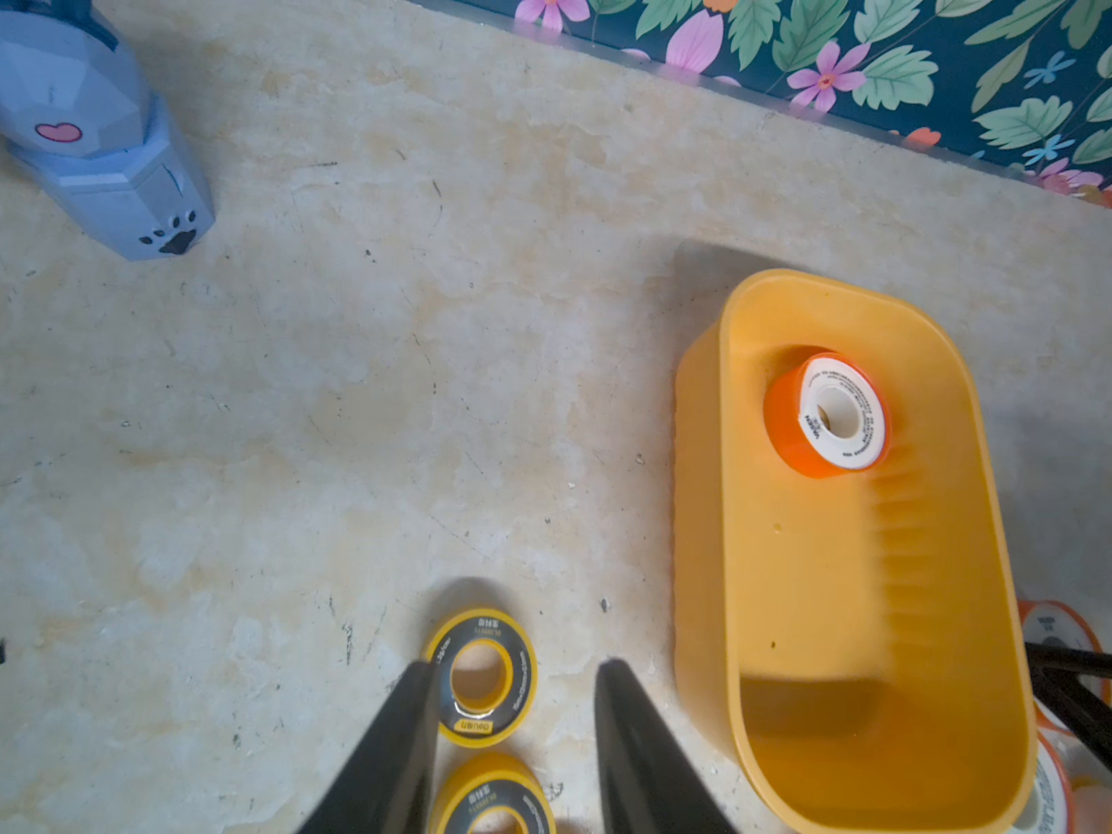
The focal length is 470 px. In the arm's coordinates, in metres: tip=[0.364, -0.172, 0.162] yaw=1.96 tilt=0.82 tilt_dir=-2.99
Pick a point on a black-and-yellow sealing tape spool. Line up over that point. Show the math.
Black-and-yellow sealing tape spool: at (493, 783)
Going straight down, the gripper lands at: (458, 627)
Offset right in the image ≈ 0.017 m
Offset up in the image ≈ -0.060 m
Image right, in the arm's axes = (cos(yaw), sin(yaw)) = (cos(1.96), sin(1.96)) = (-0.379, 0.925)
Image up, in the arm's axes = (-sin(yaw), cos(yaw)) = (-0.925, -0.379)
Move = offset right * image right + offset up * image up = 0.017 * (-0.379, 0.925) + (-0.060) * (-0.925, -0.379) = (0.049, 0.038) m
Target = tip + move = (0.364, -0.172) + (0.049, 0.038) = (0.413, -0.134) m
Length of the move = sqrt(0.049^2 + 0.038^2) = 0.062 m
Already lined up (within 0.02 m)? 0.062 >= 0.02, so no
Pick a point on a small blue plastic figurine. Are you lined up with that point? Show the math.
Small blue plastic figurine: at (48, 71)
Going straight down, the gripper lands at: (458, 627)
Offset right in the image ≈ -0.159 m
Offset up in the image ≈ 0.180 m
Image right, in the arm's axes = (cos(yaw), sin(yaw)) = (cos(1.96), sin(1.96)) = (-0.379, 0.925)
Image up, in the arm's axes = (-sin(yaw), cos(yaw)) = (-0.925, -0.379)
Move = offset right * image right + offset up * image up = -0.159 * (-0.379, 0.925) + 0.180 * (-0.925, -0.379) = (-0.106, -0.215) m
Target = tip + move = (0.364, -0.172) + (-0.106, -0.215) = (0.258, -0.387) m
Length of the move = sqrt((-0.106)^2 + (-0.215)^2) = 0.240 m
Lined up (within 0.02 m)? 0.240 >= 0.02, so no
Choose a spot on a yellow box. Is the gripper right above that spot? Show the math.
Yellow box: at (854, 670)
Going straight down, the gripper lands at: (458, 627)
Offset right in the image ≈ 0.229 m
Offset up in the image ≈ -0.028 m
Image right, in the arm's axes = (cos(yaw), sin(yaw)) = (cos(1.96), sin(1.96)) = (-0.379, 0.925)
Image up, in the arm's axes = (-sin(yaw), cos(yaw)) = (-0.925, -0.379)
Move = offset right * image right + offset up * image up = 0.229 * (-0.379, 0.925) + (-0.028) * (-0.925, -0.379) = (-0.061, 0.222) m
Target = tip + move = (0.364, -0.172) + (-0.061, 0.222) = (0.303, 0.050) m
Length of the move = sqrt((-0.061)^2 + 0.222^2) = 0.230 m
Lined up (within 0.02 m)? 0.230 >= 0.02, so no
